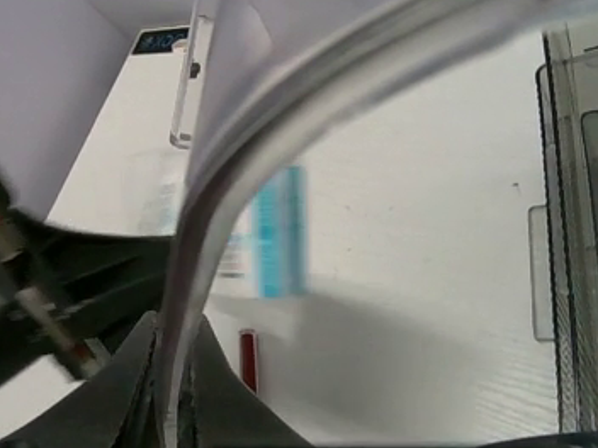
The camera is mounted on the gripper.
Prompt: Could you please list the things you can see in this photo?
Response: Black gripper, blue and white packet, dark red stick-like object, mesh container, curved pale strip, white surface.

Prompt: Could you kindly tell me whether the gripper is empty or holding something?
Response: It appears to be holding a blurry blue and white item.

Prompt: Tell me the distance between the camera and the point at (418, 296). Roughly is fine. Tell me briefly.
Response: The point at (418, 296) sits about 48 cm away.

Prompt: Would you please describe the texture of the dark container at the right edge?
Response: It has a fine mesh texture.

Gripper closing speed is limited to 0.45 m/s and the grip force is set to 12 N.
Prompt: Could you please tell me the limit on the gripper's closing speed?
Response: The gripper's closing speed is limited to 0.45 m/s.

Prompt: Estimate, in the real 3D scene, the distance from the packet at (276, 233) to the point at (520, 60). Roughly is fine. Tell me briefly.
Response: approx 29 cm

